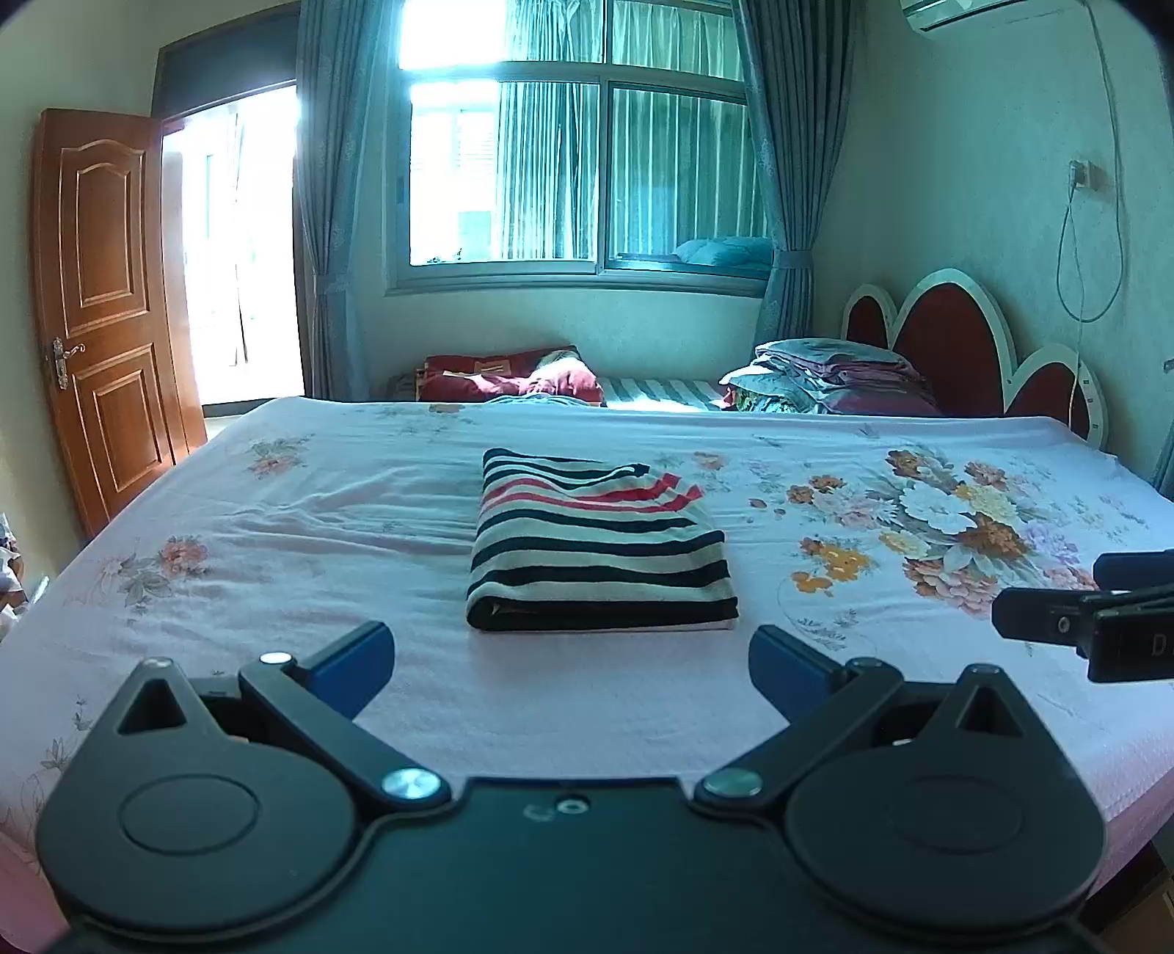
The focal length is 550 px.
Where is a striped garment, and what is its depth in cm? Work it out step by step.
Location: (599, 547)
Endpoints: (474, 539), (725, 545)
Size in pixels = sqrt((725 - 474)**2 + (545 - 539)**2) = 251 px
Real size ~ 21.6 cm
Distance from the camera = focal length * real size / size in pixels = 550 * 21.6 / 251 = 47.3 cm
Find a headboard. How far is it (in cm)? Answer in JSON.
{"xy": [954, 346], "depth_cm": 148.5}
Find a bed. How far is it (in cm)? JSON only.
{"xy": [221, 558], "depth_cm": 45.7}
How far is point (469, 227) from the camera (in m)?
2.100
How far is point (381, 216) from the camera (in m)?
1.903
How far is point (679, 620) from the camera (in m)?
0.426
